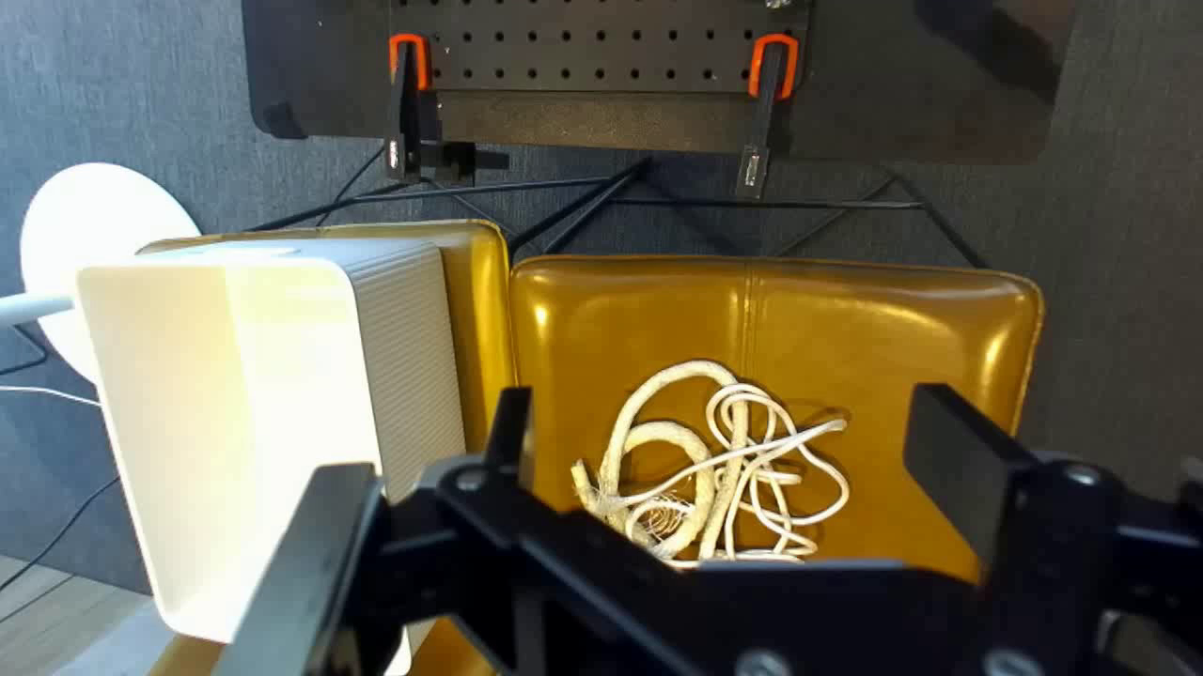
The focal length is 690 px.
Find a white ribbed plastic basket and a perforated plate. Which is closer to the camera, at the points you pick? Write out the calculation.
White ribbed plastic basket: pixel (273, 341), depth ~ 74.7 cm
Perforated plate: pixel (523, 45), depth ~ 51.6 cm
Comparison: 51.6 < 74.7
Closer: perforated plate
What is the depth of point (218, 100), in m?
1.47
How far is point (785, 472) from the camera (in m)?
0.65
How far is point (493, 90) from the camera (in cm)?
53.6
